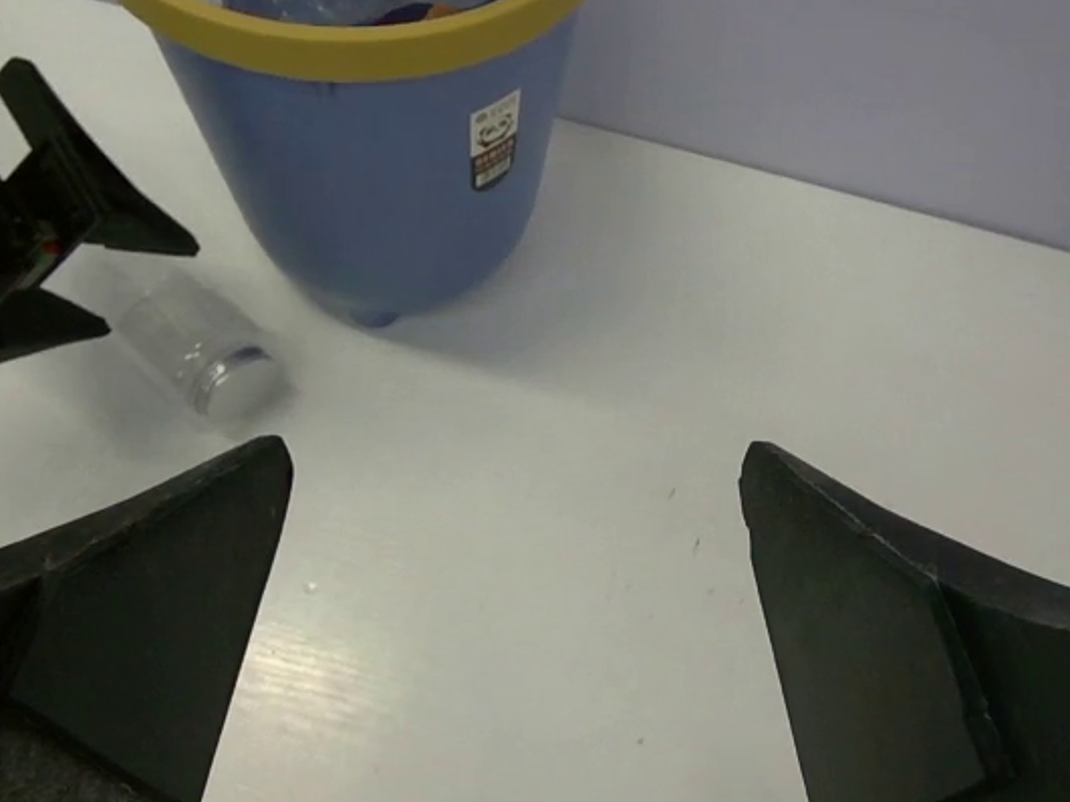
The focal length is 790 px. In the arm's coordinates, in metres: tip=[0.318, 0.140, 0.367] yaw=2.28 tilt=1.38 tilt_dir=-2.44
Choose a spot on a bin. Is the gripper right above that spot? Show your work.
Bin: at (365, 164)
Where the gripper would land: (496, 689)
Gap right in the picture ≈ -0.071 m
Gap up in the picture ≈ 0.207 m
Picture right, in the arm's axes = (cos(yaw), sin(yaw)) = (cos(2.28), sin(2.28)) = (-0.651, 0.759)
Picture up, in the arm's axes = (-sin(yaw), cos(yaw)) = (-0.759, -0.651)
Move = gap right · picture right + gap up · picture up = -0.071 · (-0.651, 0.759) + 0.207 · (-0.759, -0.651) = (-0.111, -0.189) m
New position = tip + move = (0.318, 0.140) + (-0.111, -0.189) = (0.207, -0.049) m
Distance to move = √((-0.111)² + (-0.189)²) = 0.219 m
Lined up (within 0.02 m)? 0.219 ≥ 0.02, so no
